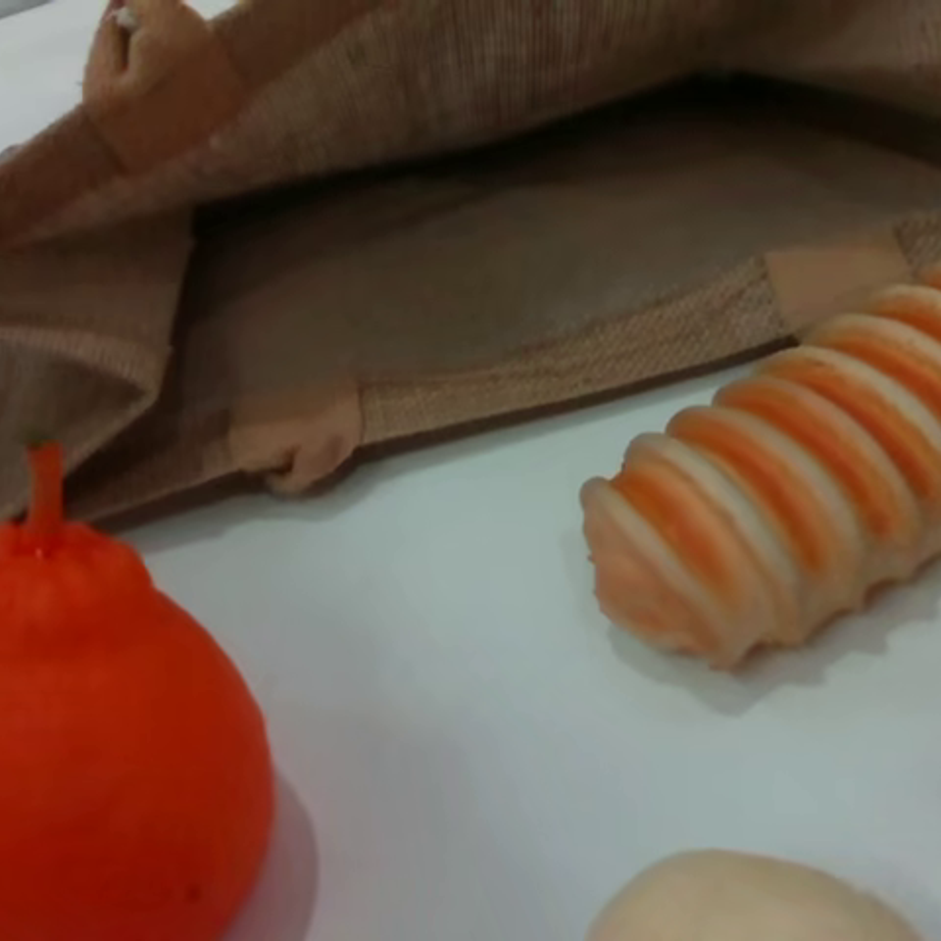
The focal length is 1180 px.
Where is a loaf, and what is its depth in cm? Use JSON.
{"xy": [832, 491], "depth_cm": 24.5}
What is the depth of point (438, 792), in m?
0.243
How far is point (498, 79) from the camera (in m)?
0.388
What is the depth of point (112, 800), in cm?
19.1
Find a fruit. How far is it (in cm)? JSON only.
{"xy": [38, 745], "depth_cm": 18.8}
